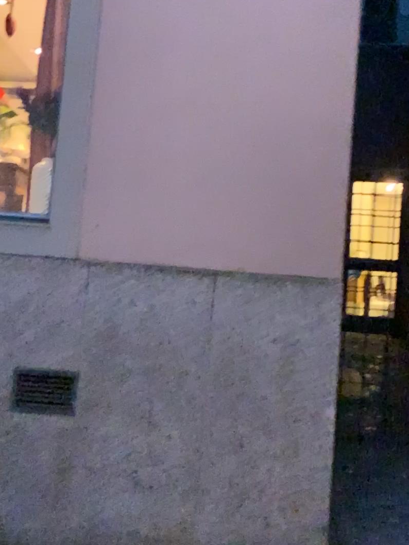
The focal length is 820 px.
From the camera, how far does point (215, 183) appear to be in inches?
155

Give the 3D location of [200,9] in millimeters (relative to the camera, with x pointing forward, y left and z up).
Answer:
(3989, 22, 1302)

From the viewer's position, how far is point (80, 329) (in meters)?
3.91

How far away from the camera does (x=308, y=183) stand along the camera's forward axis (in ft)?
12.8

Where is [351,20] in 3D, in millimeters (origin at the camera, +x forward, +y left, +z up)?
(3932, -718, 1235)

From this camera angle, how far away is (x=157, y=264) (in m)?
3.92

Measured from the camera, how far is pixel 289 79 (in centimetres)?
393

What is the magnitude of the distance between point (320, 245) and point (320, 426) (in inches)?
33.2

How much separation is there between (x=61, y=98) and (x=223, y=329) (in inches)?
55.3

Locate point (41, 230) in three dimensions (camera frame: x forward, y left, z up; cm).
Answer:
(400, 79, 21)

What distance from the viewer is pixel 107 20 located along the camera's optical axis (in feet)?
13.2

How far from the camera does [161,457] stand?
12.5ft

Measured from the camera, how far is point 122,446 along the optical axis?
3.83 metres

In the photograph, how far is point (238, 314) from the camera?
3848 mm
